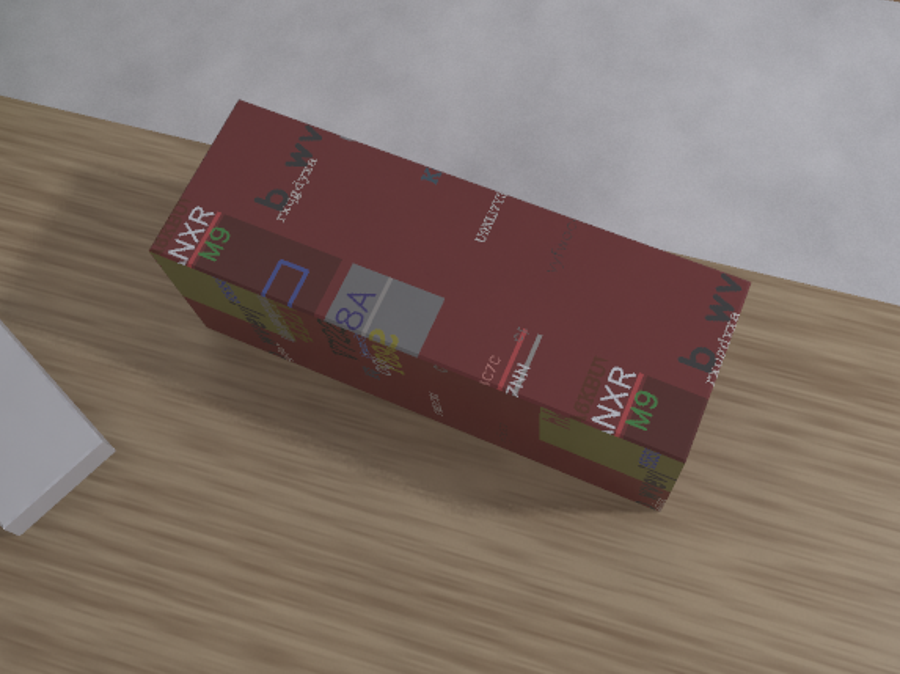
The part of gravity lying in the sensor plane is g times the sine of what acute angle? about 21°
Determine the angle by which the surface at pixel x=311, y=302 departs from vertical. about 89°
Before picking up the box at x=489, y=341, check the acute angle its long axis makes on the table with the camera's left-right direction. about 24°
